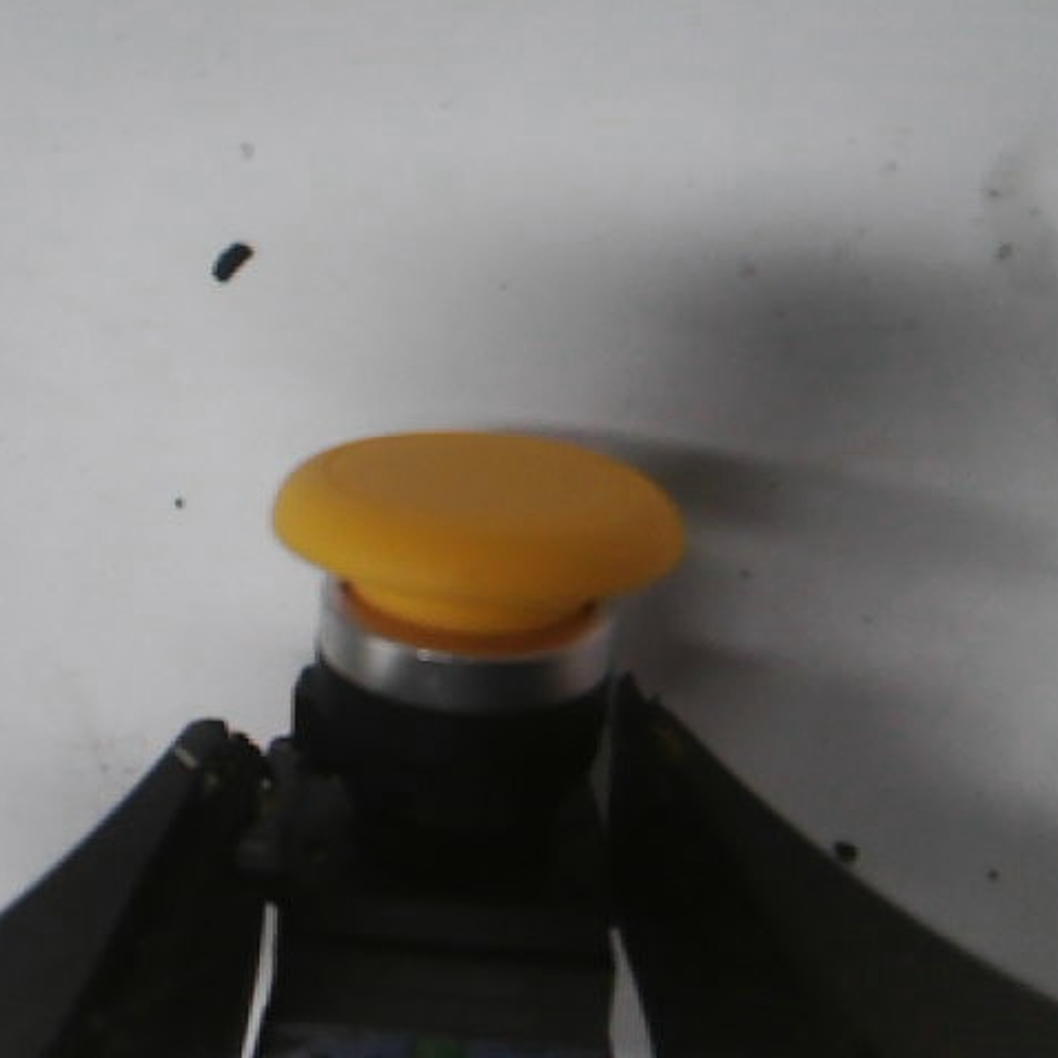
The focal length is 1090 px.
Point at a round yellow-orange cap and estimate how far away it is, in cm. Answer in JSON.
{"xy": [453, 531], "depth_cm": 9.3}
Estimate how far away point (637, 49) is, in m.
0.130
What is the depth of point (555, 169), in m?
0.134
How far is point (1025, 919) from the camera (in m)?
0.132
